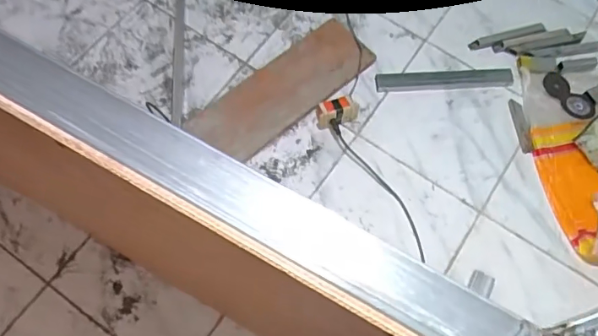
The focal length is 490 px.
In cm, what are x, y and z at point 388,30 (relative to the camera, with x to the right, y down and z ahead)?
(26.3, -40.2, 144.4)

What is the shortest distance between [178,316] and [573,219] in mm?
1003

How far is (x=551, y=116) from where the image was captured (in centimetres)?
133.1

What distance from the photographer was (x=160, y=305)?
3.791 feet

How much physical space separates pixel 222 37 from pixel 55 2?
1.750 feet

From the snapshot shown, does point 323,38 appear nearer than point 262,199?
No

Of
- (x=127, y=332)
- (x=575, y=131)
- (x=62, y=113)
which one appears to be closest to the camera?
(x=62, y=113)

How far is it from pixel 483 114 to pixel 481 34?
25.8 cm

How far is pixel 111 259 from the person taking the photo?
1.181m

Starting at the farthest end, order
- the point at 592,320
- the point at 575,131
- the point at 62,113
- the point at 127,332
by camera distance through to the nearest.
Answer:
the point at 575,131
the point at 127,332
the point at 62,113
the point at 592,320

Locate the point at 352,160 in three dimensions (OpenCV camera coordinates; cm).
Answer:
(14.2, -1.9, 130.3)

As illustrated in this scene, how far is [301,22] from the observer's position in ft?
4.759

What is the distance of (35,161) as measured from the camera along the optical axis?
1243 millimetres

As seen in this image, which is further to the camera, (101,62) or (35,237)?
(101,62)

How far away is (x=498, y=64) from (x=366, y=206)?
1.857 feet

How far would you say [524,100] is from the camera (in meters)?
1.357

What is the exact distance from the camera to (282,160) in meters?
1.300

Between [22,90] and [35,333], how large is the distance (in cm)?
91.6

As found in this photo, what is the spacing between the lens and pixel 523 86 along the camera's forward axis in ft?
4.488

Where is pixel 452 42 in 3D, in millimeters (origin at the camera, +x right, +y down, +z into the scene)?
(440, -360, 1417)

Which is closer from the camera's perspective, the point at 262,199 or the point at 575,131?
the point at 262,199

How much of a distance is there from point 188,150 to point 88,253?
0.932 m

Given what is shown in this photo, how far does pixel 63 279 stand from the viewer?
46.07 inches
